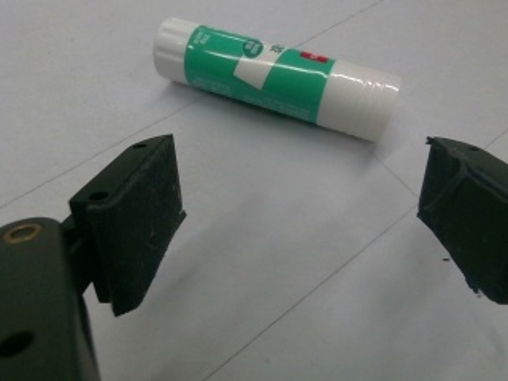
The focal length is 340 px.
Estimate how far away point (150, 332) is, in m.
0.107
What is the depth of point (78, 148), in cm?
13.8
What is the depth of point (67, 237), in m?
0.073
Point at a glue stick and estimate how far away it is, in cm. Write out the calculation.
Pixel: (323, 91)
Edge pixels: (156, 41), (390, 110)
Span in the image = sqrt((390 - 156)^2 + (110 - 41)^2) = 244 px
Actual span ≈ 9.5 cm
Distance = focal length * actual span / span in the image = 340 * 9.5 / 244 = 13.2 cm
